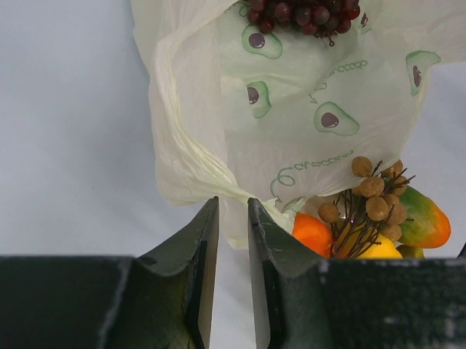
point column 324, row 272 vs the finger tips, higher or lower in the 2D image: Lower.
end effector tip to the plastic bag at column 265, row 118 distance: 249 mm.
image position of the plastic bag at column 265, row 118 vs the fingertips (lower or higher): Higher.
